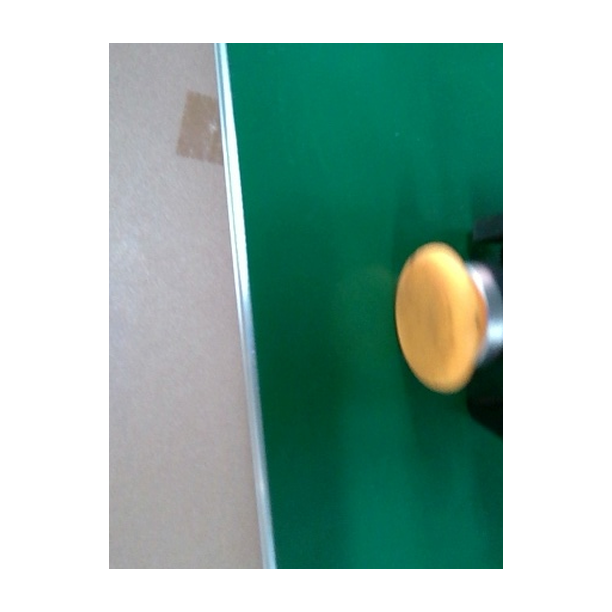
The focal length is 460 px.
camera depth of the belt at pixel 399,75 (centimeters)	15
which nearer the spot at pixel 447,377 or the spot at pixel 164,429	spot at pixel 447,377
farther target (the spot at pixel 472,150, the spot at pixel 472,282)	spot at pixel 472,150
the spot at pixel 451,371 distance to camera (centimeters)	13
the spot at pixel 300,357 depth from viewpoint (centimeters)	14
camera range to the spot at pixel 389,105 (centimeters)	14
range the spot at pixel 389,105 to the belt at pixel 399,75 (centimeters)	1
